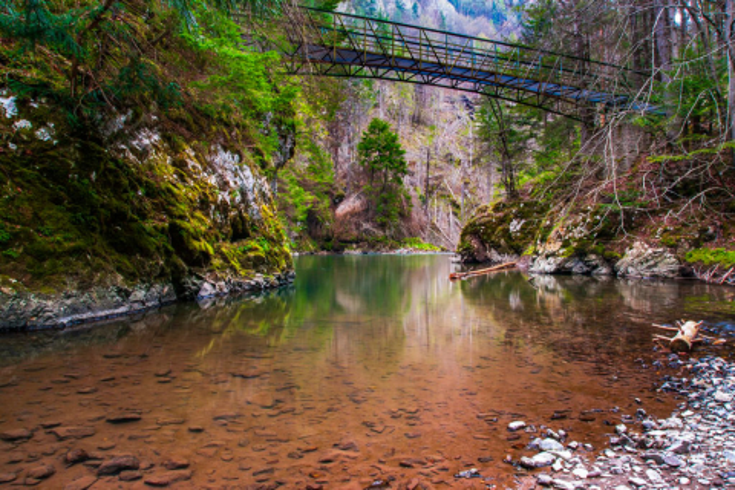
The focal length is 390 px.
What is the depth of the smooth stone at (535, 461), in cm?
247.9
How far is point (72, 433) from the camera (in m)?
2.816
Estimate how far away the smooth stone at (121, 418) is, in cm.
308.2
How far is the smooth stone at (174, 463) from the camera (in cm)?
249.5
